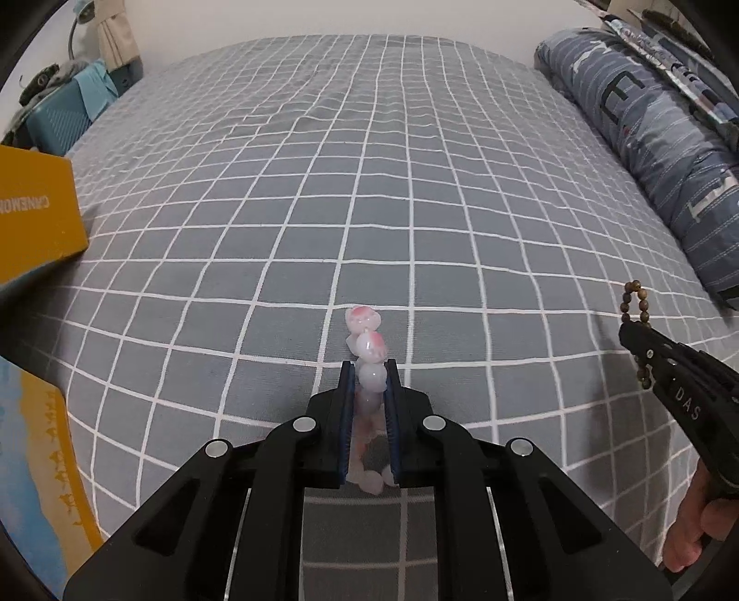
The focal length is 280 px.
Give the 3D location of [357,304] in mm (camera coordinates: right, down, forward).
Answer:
(-6, 0, 173)

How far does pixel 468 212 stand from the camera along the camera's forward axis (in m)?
0.23

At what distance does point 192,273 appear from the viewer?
0.18 meters

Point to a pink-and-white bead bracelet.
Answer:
(367,345)

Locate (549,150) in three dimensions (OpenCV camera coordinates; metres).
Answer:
(0.295, -0.247, 0.341)

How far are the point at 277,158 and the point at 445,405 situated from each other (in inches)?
11.14

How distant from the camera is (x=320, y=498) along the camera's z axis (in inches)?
4.41

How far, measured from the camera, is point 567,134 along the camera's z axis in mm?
400

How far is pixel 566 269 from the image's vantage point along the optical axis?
20.2 cm

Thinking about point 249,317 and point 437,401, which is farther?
point 249,317

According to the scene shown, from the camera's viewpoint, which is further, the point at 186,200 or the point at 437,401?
the point at 186,200

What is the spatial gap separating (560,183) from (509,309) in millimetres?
258

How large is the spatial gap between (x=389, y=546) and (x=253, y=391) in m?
0.11

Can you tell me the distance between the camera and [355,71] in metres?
0.46

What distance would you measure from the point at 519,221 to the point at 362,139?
200mm

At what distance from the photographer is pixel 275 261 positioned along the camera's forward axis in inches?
7.48

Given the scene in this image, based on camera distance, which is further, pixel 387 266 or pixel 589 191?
pixel 589 191

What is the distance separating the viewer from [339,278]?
0.18 m
